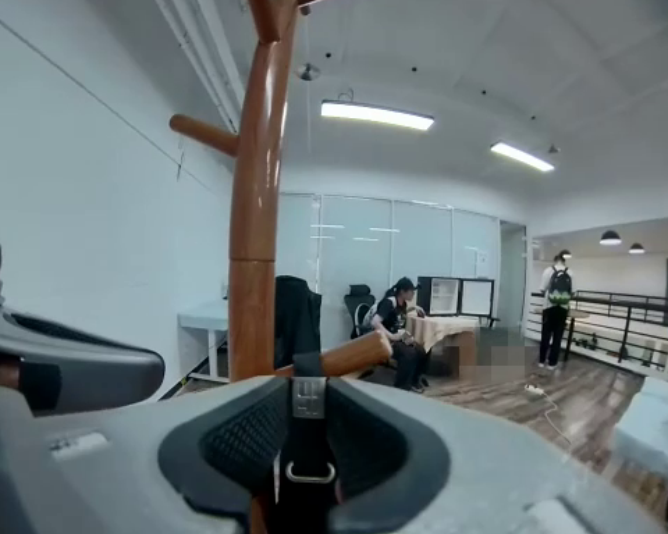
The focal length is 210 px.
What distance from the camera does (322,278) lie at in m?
3.029

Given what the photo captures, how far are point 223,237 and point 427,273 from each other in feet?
10.111

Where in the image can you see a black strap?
[305,449]

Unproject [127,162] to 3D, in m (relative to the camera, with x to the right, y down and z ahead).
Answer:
(-1.311, -0.701, 0.906)

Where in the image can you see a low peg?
(344, 359)

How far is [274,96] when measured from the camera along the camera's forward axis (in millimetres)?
120

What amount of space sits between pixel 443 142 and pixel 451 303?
264.2cm

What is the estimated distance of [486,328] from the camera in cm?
282.1

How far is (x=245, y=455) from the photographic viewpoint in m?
0.072

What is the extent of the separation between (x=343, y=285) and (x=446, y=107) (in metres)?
2.958

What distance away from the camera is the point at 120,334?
923mm

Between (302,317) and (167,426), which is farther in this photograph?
(302,317)

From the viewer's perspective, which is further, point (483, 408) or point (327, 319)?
point (327, 319)

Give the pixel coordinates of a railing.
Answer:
(622, 327)

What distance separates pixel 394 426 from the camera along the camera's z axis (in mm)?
79

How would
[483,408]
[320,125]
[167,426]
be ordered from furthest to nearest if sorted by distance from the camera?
1. [320,125]
2. [483,408]
3. [167,426]

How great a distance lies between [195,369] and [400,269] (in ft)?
9.914

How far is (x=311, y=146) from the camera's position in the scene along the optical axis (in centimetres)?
297.9

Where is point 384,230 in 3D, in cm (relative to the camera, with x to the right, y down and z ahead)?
(77.0, -55.5, 315.1)

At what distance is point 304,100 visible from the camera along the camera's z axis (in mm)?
2427
